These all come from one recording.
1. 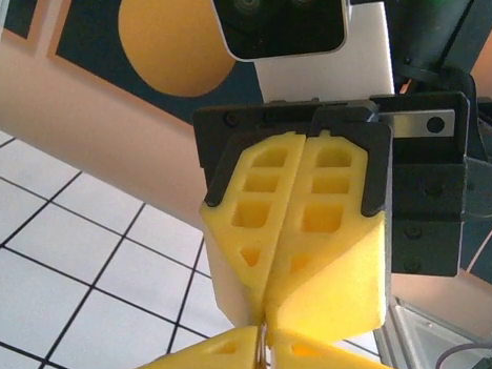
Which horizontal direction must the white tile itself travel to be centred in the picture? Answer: right
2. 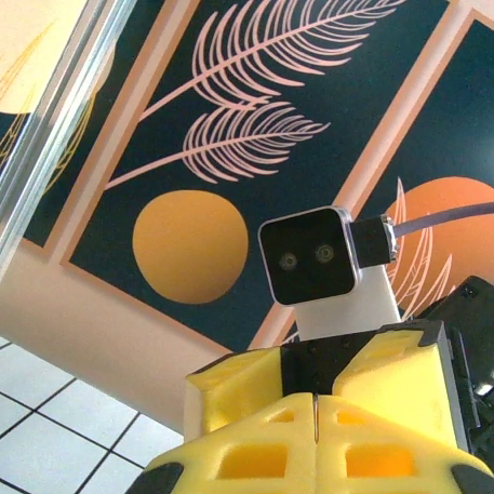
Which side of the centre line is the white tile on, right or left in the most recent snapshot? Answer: left
